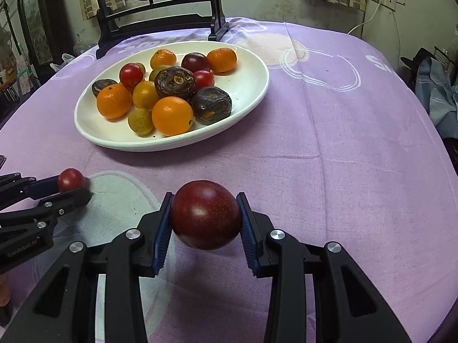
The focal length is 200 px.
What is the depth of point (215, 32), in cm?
36.9
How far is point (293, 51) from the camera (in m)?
0.30
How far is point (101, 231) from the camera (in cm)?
13.9
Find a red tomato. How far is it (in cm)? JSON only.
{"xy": [70, 179], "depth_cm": 14.8}
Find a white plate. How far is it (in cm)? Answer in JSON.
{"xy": [246, 85], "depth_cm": 23.7}
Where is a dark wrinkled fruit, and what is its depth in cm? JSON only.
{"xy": [176, 81], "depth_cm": 18.7}
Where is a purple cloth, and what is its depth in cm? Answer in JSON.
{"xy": [341, 154], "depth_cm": 15.9}
